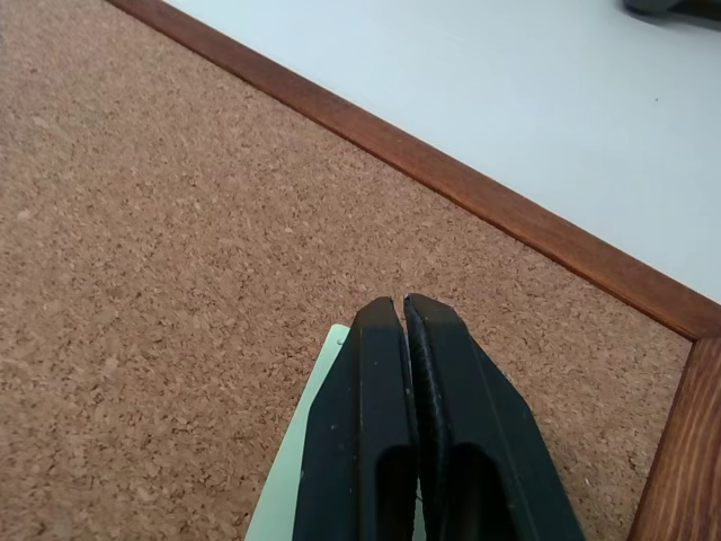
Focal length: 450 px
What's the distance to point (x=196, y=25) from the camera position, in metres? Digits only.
0.202
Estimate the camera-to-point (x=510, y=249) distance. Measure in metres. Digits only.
0.141
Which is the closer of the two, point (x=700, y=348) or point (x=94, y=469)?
point (x=94, y=469)
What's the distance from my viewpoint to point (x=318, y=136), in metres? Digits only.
0.165
